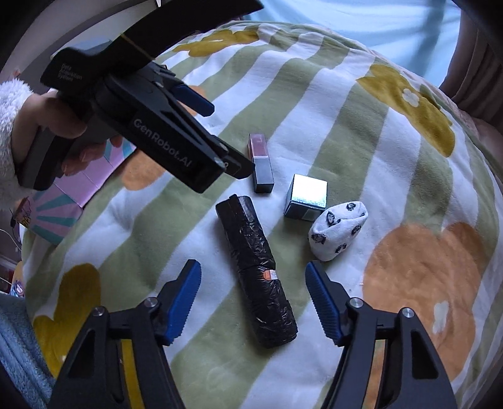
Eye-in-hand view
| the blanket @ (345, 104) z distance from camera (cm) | 24.0 |
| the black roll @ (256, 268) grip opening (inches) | 1.4 |
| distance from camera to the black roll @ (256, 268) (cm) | 16.4 |
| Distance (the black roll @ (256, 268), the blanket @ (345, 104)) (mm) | 274 |
